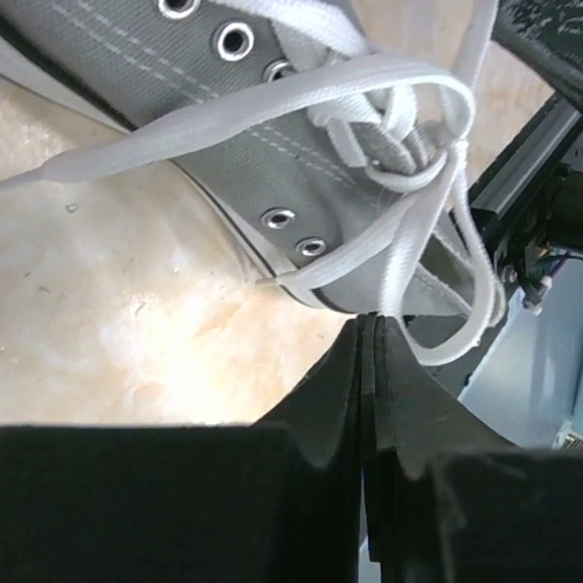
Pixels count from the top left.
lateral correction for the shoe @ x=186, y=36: left
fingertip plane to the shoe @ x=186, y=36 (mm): 30
